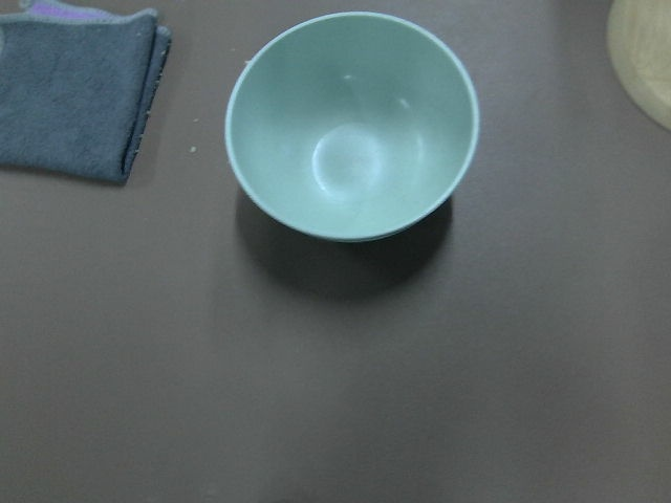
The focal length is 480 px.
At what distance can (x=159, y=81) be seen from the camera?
0.336m

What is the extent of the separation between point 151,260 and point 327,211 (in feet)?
0.382

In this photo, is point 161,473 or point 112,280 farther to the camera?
point 112,280

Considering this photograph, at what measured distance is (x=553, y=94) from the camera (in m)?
0.308

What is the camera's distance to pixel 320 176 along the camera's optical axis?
0.299 meters

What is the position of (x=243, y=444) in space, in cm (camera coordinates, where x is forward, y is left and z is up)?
(27.4, 5.3, -11.0)

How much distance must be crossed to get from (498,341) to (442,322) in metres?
0.032

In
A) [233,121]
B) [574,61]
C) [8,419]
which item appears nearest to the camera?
[233,121]

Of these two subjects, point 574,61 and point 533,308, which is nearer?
point 533,308

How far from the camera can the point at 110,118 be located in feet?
1.052

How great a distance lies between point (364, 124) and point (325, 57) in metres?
0.046

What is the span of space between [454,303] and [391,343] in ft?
0.142

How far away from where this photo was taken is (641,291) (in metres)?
0.275

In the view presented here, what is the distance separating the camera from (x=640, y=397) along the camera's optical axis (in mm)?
261

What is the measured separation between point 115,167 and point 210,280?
9.8 centimetres

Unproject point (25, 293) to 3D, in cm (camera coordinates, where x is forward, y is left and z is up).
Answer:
(30.7, 19.7, -2.8)

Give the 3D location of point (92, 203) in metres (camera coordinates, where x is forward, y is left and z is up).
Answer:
(0.318, 0.160, 0.030)

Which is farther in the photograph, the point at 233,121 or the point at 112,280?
the point at 112,280

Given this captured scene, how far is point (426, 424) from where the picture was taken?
0.268 meters

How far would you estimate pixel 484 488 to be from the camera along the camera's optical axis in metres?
0.257

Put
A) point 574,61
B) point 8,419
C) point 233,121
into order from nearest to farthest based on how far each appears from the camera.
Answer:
1. point 233,121
2. point 8,419
3. point 574,61

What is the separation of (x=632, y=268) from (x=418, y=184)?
0.432ft

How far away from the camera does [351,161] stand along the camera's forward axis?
300 millimetres
